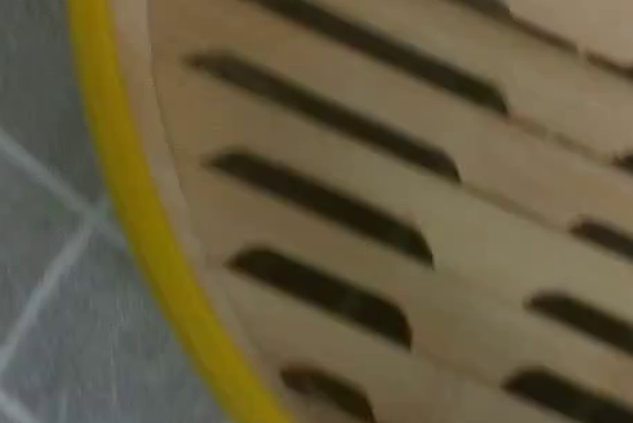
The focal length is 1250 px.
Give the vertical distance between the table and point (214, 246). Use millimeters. 26
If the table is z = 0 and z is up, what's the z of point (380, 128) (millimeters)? 24
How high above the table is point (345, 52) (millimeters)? 25
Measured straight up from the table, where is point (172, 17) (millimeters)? 27
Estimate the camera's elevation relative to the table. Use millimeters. 242
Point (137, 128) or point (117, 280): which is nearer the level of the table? point (117, 280)
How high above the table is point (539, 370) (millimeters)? 23
